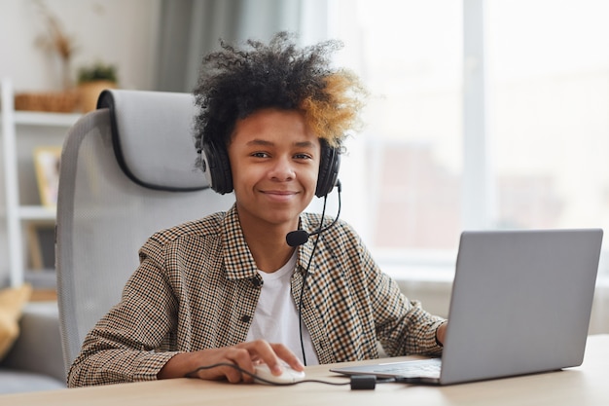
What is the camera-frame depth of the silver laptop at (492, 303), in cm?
101.3
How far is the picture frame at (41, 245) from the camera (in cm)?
321.3
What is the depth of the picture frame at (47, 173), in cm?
312.9
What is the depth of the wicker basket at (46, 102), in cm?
305.9
